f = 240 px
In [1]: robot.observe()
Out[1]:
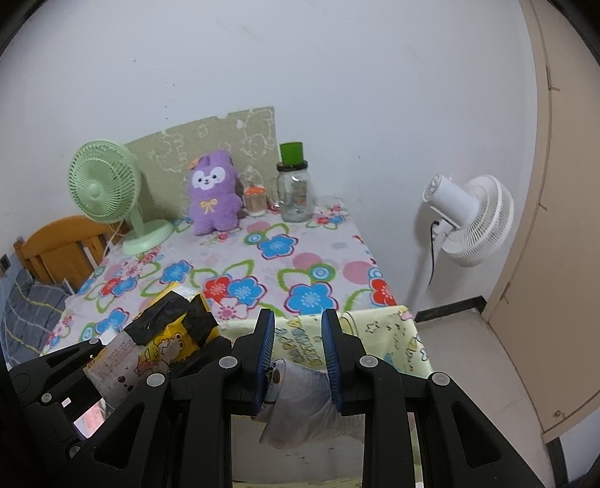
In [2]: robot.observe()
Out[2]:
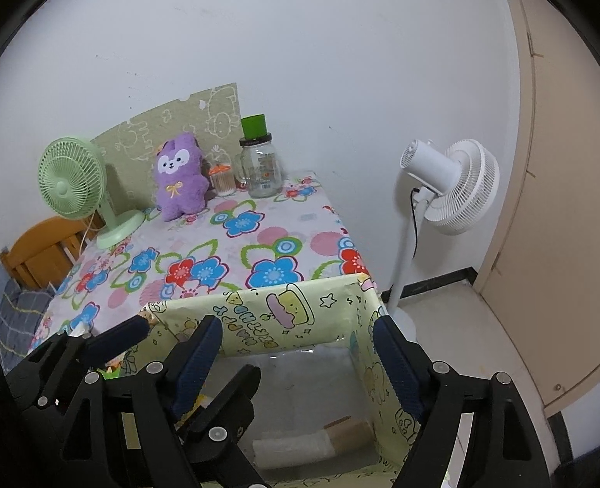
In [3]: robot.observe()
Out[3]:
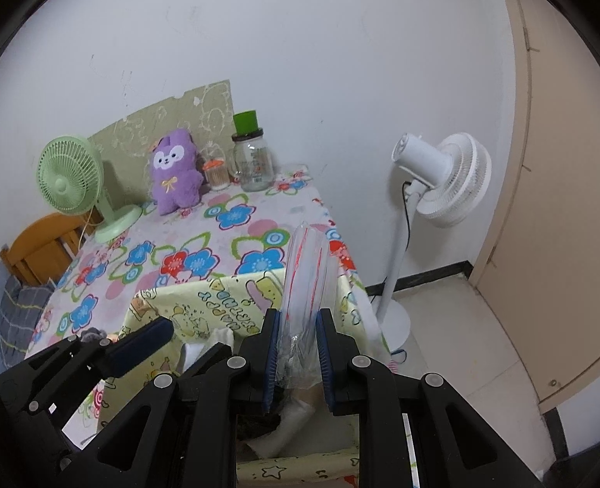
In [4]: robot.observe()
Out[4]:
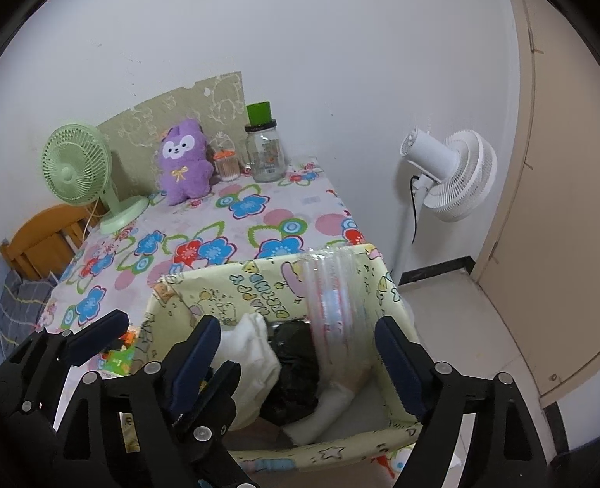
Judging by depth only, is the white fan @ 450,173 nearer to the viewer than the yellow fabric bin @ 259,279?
no
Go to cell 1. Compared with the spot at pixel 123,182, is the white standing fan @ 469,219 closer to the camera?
no
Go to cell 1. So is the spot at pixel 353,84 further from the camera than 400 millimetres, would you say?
yes
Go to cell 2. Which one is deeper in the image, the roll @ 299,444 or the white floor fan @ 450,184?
the white floor fan
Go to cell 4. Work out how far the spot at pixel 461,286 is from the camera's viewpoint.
1086 millimetres
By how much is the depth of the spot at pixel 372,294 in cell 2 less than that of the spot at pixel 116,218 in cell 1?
303 millimetres
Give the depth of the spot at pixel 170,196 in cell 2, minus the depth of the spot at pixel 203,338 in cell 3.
270 millimetres
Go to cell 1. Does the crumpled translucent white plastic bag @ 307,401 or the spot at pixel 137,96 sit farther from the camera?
the spot at pixel 137,96
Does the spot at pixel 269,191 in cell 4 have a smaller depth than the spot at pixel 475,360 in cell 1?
yes
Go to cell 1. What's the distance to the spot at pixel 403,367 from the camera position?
173 millimetres
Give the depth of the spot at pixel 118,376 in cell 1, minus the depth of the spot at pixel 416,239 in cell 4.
-873 millimetres
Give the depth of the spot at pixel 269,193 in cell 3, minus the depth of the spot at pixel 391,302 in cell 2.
-343 millimetres
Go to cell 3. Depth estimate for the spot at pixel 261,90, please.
523 millimetres
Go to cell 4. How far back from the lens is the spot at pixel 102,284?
335 millimetres
